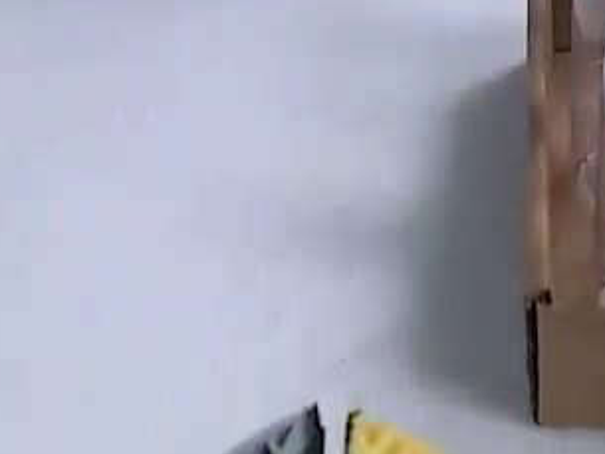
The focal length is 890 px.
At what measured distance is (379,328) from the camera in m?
0.23

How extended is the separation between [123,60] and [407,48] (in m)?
0.10

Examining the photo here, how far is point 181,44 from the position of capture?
32.7 cm

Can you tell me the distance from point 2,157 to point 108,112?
0.04 metres

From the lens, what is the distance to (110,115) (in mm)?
307

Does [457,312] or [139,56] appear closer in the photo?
[457,312]

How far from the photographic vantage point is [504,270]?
0.761ft

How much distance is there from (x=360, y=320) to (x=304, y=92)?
9.6 cm

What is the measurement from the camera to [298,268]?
24.7 centimetres

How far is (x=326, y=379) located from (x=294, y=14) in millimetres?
155

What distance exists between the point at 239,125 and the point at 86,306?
0.253 feet

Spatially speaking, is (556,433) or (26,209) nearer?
(556,433)

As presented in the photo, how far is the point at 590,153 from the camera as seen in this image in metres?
0.25

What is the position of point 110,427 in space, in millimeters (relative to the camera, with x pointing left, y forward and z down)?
(47, 224, 50)

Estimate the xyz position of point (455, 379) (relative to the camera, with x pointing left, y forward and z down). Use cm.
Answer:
(-3.7, 21.3, 3.7)

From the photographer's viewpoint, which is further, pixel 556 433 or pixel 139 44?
pixel 139 44

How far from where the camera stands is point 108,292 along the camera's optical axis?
254mm

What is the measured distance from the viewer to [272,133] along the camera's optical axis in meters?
0.29

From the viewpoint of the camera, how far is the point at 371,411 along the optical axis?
0.21 m

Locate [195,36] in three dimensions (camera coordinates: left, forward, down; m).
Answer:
(0.038, 0.329, -0.068)
